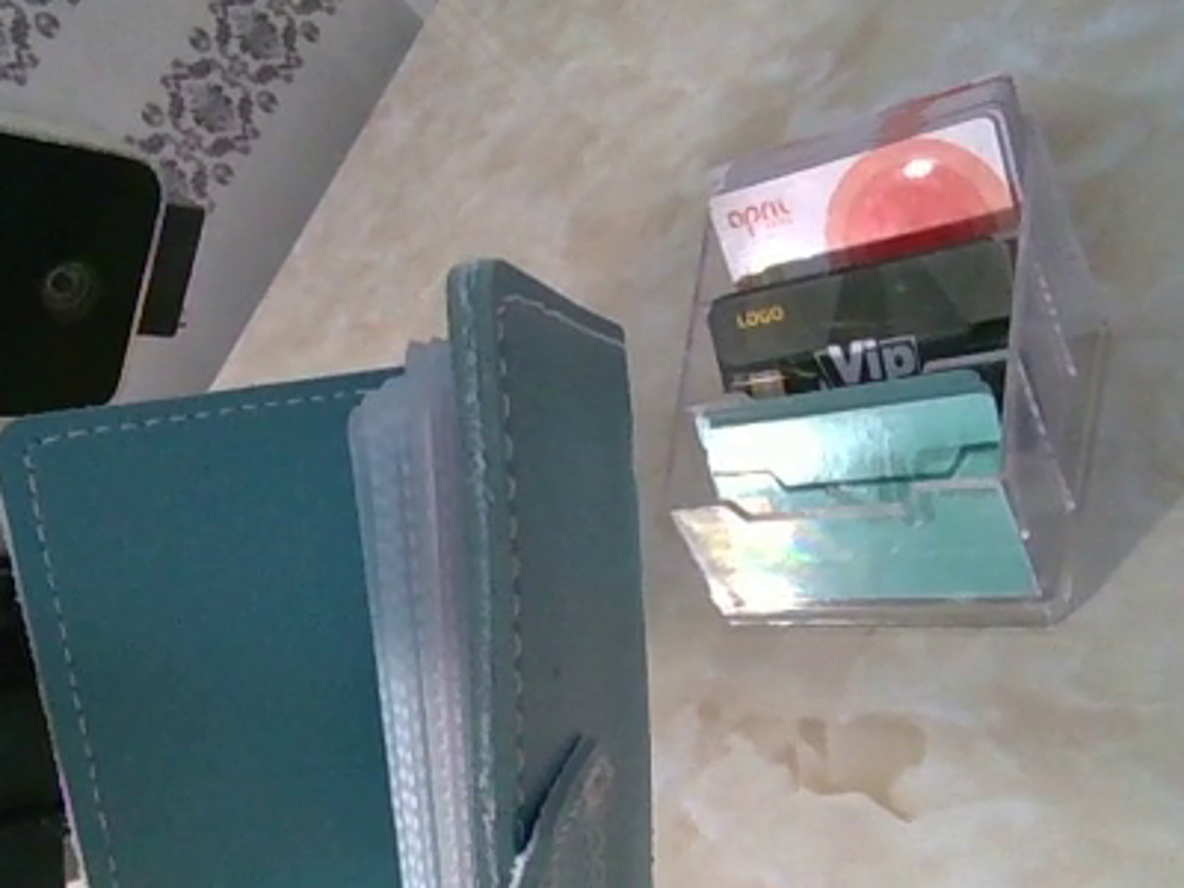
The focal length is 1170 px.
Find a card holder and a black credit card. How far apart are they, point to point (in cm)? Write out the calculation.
Card holder: at (244, 694), depth ≈ 13.7 cm
Black credit card: at (919, 315), depth ≈ 30.7 cm
Difference in the image plane ≈ 16.4 cm
Depth difference = 30.7 − 13.7 = 17.0 cm
Distance = √(difference in the image plane² + depth difference²) = √(16.4² + 17.0²) = 23.6 cm
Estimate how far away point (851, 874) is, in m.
0.305
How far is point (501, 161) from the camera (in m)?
0.610
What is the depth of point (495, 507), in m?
0.100
